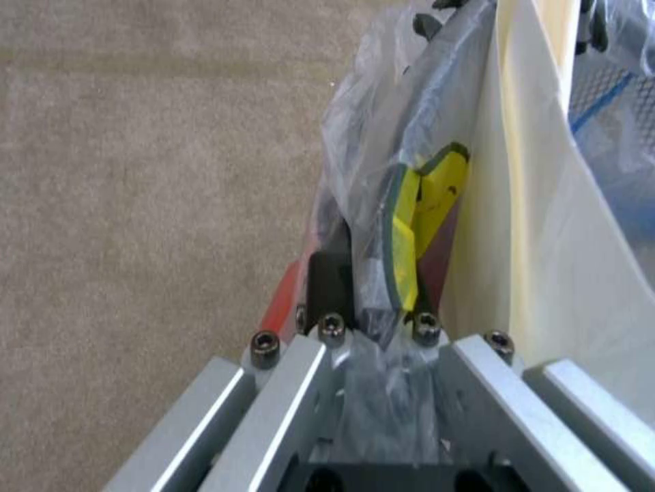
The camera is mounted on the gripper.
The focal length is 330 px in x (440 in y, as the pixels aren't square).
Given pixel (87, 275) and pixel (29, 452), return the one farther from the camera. pixel (87, 275)
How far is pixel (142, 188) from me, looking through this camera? around 0.487 m
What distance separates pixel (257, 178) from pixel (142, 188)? around 0.171 m
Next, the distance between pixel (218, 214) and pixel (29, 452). around 0.291 m
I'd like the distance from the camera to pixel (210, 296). around 0.452 m
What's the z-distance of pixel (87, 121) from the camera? around 0.509 m
